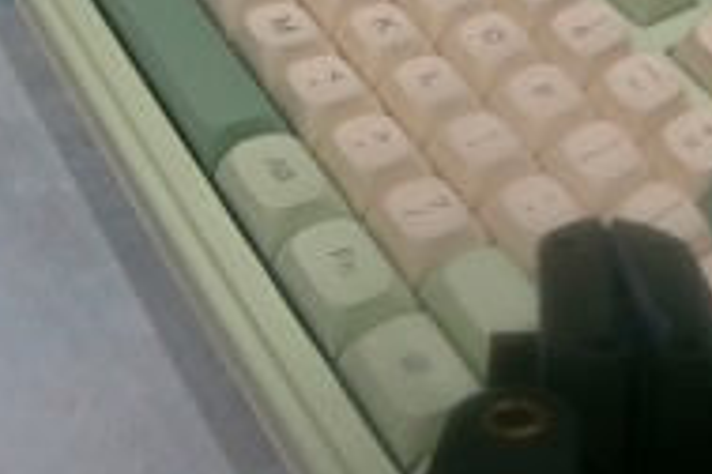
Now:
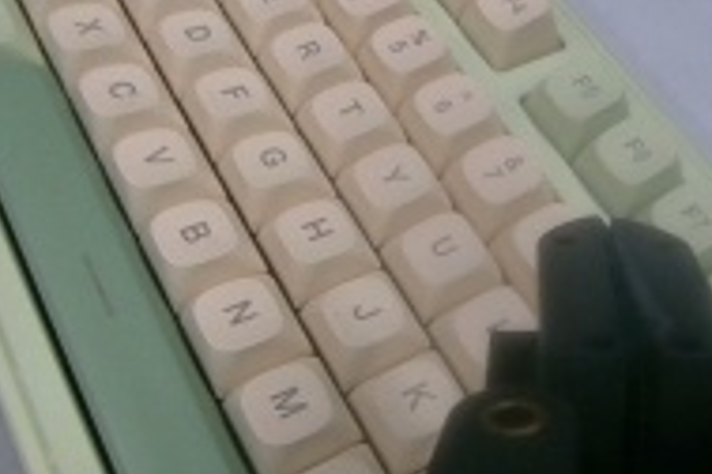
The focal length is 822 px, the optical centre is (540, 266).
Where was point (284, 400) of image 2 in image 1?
[281, 23]
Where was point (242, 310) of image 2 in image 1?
out of view
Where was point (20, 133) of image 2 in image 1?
out of view
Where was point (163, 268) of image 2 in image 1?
out of view
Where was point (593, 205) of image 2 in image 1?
out of view
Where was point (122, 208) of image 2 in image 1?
out of view
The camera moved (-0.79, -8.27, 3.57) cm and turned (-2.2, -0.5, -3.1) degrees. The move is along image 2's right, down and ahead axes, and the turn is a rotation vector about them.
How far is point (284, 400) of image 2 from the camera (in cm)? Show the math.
Match in image 1: (281, 23)
Lens distortion: small
Corrected for the turn = (281, 23) rotated by (2.2, 0.5, 3.1) degrees = (300, -25)
Shift in y = -25 - 400 = -425 px
Pixels from centre = -25 - 266 = -291 px
Depth = (focal length · move down - pixels from centre · move ahead) / shift = (822 · (-8.27) - (-291) · 3.57) / (-425) = (-6797.94 - (-1038.87)) / (-425) = -5759.07 / (-425) = 13.6 cm
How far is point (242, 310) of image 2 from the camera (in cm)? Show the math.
Match in image 1: out of view, so can't triangulate
Depth by eye ≈ 14.1 cm
